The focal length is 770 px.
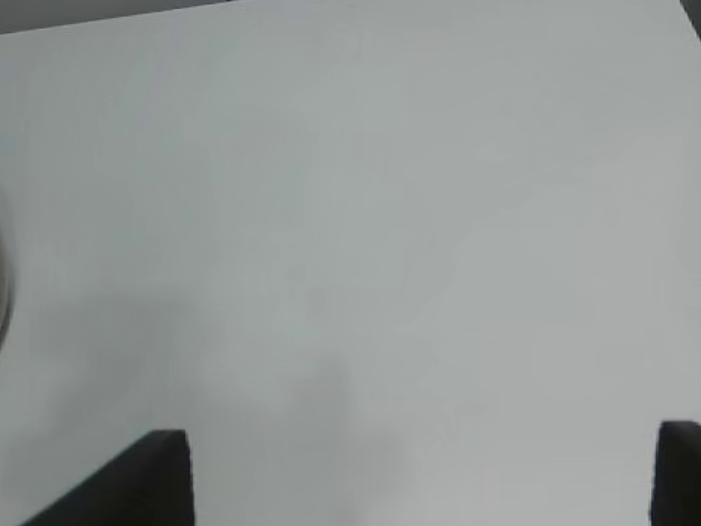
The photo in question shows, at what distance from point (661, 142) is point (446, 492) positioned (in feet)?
0.814

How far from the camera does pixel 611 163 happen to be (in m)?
0.435

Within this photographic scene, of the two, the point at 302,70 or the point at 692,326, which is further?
the point at 302,70

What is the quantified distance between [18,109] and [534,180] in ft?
1.143

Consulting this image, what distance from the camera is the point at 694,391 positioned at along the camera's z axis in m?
0.334

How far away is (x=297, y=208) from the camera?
44.6 centimetres

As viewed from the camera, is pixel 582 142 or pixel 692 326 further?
pixel 582 142

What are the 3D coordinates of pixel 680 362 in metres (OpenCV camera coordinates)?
(0.151, 0.045, 0.344)

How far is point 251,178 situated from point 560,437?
0.240 meters

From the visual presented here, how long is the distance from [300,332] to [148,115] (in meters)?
0.217

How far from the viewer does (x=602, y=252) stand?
0.393 m

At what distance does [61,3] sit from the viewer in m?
0.620

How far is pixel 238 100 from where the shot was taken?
20.54 inches

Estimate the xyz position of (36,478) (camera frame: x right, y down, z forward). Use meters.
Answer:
(-0.137, 0.095, 0.352)

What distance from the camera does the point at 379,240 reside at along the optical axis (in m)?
0.420

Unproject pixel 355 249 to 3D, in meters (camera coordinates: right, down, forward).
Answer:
(0.002, -0.007, 0.419)

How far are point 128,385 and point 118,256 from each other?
0.089 metres

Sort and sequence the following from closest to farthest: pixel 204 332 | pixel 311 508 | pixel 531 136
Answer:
1. pixel 311 508
2. pixel 204 332
3. pixel 531 136

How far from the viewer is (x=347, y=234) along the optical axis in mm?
427

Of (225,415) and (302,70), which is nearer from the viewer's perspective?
(225,415)

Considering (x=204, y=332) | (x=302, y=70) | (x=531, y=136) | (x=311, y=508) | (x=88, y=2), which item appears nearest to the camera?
(x=311, y=508)

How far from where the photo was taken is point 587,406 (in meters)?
0.336

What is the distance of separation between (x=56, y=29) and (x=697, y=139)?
0.463 meters
